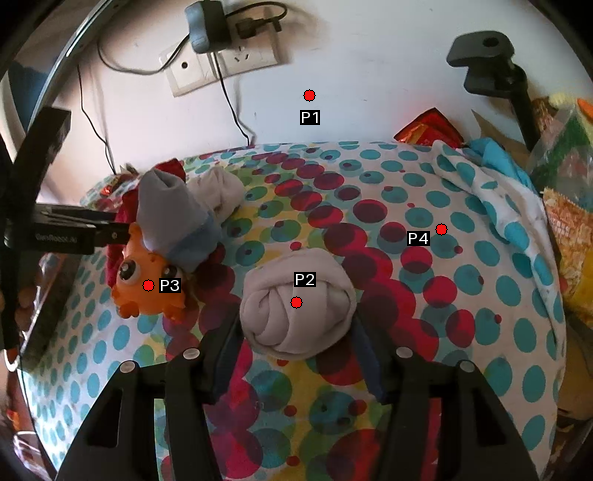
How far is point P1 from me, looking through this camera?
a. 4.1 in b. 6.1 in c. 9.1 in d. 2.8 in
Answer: c. 9.1 in
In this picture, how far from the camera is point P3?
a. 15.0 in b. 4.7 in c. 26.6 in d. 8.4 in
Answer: b. 4.7 in
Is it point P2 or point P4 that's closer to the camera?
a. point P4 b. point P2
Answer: b. point P2
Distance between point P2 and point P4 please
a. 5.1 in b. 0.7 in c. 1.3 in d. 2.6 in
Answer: a. 5.1 in
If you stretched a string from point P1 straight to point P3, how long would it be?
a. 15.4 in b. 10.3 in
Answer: b. 10.3 in
